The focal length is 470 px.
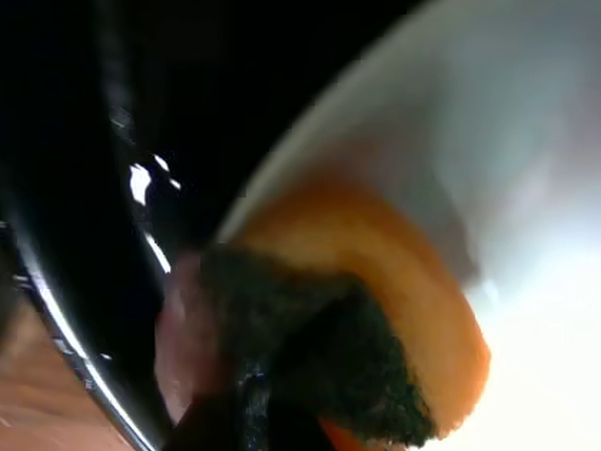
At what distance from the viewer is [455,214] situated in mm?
105

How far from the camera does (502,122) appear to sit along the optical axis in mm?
97

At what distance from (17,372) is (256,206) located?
0.083 m

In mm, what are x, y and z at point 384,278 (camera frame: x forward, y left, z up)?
(96, -16, -11)

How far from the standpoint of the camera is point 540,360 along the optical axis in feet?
0.390

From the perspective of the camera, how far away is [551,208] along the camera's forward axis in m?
0.105

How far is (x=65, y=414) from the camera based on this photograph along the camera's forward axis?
0.411ft

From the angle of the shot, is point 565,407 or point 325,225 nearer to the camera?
point 325,225

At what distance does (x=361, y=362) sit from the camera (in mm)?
89

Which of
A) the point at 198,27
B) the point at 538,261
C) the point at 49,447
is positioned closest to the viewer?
the point at 198,27

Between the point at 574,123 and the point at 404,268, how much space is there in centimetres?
4.3

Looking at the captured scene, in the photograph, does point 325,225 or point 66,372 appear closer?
point 325,225

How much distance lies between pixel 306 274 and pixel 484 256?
4.4 centimetres

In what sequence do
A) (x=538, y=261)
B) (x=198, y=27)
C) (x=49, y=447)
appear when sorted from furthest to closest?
(x=49, y=447) → (x=538, y=261) → (x=198, y=27)

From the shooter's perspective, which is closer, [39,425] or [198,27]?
[198,27]

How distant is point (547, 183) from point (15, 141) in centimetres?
10.9

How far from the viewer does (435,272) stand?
105 mm

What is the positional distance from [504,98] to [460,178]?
17 mm

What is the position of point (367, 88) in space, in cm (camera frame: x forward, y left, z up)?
(8.9, -1.2, 2.6)

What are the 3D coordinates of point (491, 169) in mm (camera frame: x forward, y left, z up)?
(101, -39, 12)

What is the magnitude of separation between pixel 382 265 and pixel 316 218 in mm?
17

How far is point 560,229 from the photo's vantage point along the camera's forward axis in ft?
0.349

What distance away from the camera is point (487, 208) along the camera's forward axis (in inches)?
4.13
